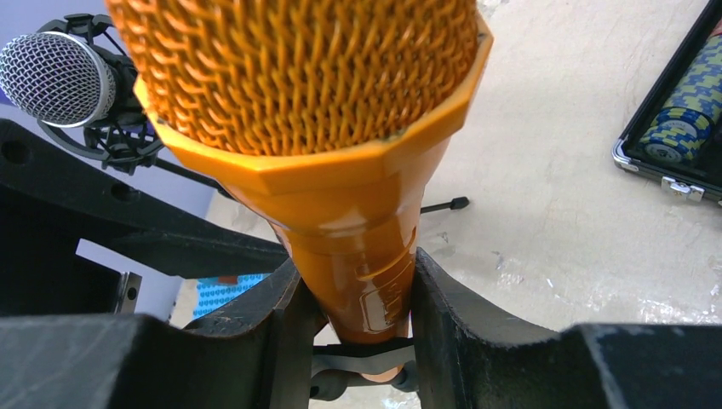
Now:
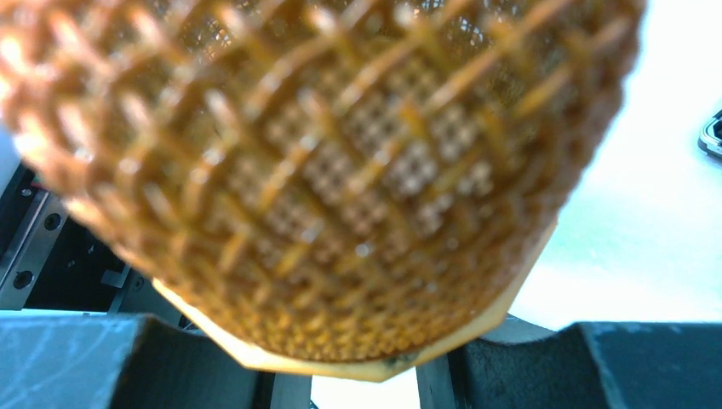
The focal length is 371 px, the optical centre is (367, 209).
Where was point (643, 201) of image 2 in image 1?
[583, 224]
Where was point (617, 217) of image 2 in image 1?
[564, 244]
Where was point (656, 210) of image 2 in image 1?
[596, 231]
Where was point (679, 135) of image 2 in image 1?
[598, 156]
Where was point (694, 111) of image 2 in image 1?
[606, 132]
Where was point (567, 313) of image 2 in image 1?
hidden
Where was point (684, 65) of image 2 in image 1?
[587, 93]
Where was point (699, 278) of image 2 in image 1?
[650, 290]
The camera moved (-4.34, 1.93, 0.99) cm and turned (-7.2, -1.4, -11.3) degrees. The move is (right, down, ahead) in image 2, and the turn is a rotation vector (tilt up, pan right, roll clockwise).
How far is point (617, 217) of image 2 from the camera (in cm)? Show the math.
In image 1: (564, 244)
Lens distortion: small
Without the rotation = (564, 244) rotated by (7.2, 1.4, 11.3) degrees = (567, 237)
Parallax in x = 567 − 617 = -50 px
Pixels from centre = 567 − 367 = 200 px
Depth = (focal length × move right − pixels from centre × move ahead) / parallax = (371 × (-4.34) − 200 × 0.99) / (-50) = (-1610.14 − 198) / (-50) = -1808.14 / (-50) = 36.2 cm
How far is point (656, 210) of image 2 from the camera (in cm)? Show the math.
In image 1: (596, 231)
Lens distortion: small
Without the rotation = (596, 231) rotated by (7.2, 1.4, 11.3) degrees = (603, 230)
Parallax in x = 603 − 656 = -53 px
Pixels from centre = 603 − 367 = 236 px
Depth = (focal length × move right − pixels from centre × move ahead) / parallax = (371 × (-4.34) − 236 × 0.99) / (-53) = (-1610.14 − 233.64) / (-53) = -1843.78 / (-53) = 34.8 cm
